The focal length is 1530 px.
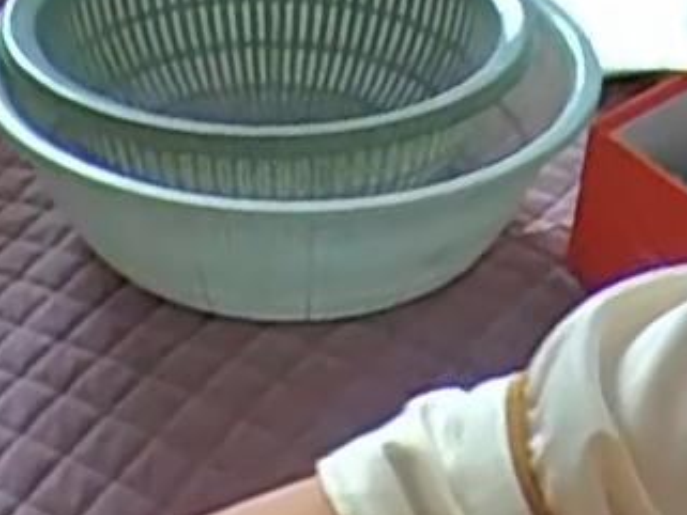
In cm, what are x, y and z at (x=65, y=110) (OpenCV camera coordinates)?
(-13.8, -7.3, 75.9)

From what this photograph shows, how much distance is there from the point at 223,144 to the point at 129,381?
131 millimetres

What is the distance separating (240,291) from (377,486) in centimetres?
48.3

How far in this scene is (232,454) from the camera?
73.5 cm

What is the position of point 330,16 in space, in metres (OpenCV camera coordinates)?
(-0.008, -0.150, 0.942)

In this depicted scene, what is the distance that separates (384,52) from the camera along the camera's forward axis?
953 mm

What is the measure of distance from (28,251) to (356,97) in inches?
8.91

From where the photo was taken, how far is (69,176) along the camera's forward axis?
730 millimetres

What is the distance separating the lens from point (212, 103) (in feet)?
3.112

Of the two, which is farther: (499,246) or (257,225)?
(499,246)

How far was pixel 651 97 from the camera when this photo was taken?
0.821 meters

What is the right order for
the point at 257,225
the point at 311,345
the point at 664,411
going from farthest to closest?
1. the point at 311,345
2. the point at 257,225
3. the point at 664,411

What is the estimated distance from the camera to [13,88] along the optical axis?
2.556ft

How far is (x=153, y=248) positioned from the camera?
76.4 centimetres

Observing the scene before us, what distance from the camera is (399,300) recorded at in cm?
79.5

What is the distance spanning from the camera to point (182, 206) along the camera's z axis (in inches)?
28.29

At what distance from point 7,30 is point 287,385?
23.9 centimetres

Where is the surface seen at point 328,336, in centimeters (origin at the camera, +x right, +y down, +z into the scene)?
(-0.8, 4.0, 78.7)

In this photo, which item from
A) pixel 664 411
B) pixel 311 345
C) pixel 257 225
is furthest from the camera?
pixel 311 345

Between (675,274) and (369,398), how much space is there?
0.463 m

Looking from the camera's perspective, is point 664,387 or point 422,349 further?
point 422,349

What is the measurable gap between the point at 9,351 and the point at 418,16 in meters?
0.329
